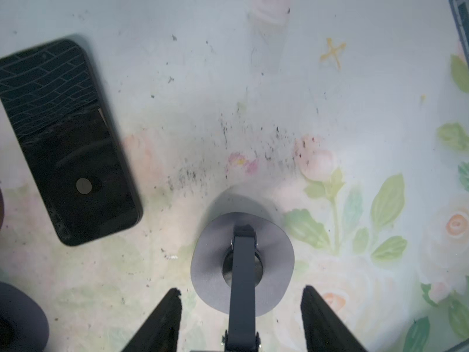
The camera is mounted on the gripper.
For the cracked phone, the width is 7.5 centimeters.
